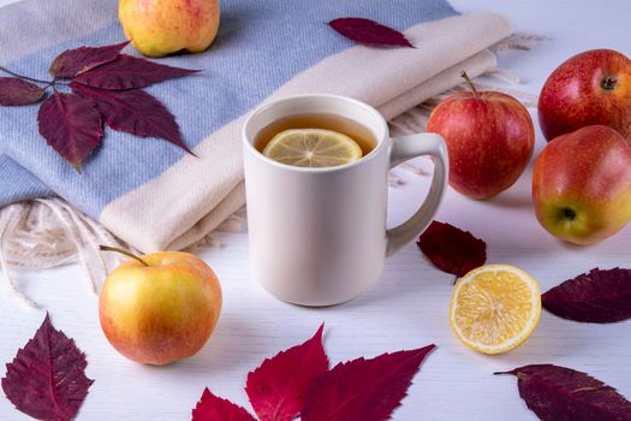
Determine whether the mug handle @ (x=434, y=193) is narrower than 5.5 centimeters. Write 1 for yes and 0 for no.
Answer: 1
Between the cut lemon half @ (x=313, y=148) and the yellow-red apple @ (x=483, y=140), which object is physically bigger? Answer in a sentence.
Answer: I'd go with the yellow-red apple.
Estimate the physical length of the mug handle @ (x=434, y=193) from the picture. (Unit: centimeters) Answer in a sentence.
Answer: That's around 7.3 centimeters.
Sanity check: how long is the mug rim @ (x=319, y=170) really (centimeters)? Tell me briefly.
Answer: Best guess, 8.2 centimeters.
